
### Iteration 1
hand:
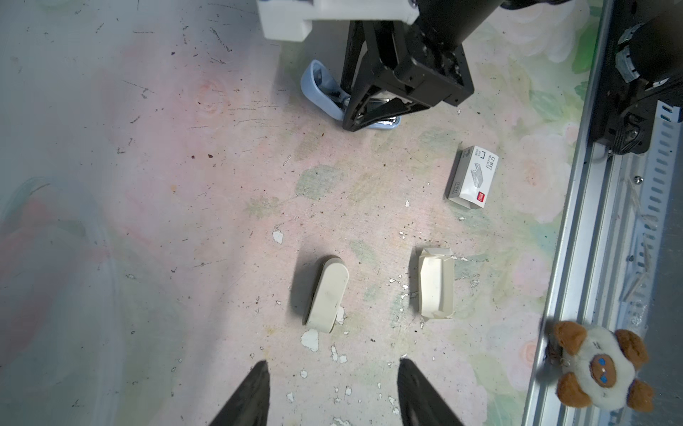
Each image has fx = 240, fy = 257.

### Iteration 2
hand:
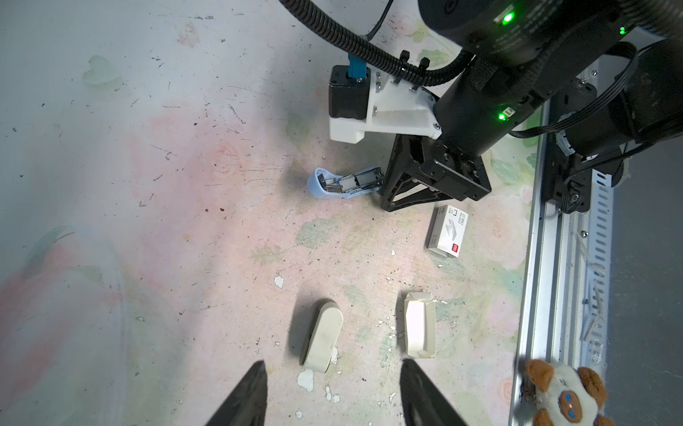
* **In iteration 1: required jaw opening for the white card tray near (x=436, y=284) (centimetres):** 3.8
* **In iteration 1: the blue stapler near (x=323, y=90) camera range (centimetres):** 22.1
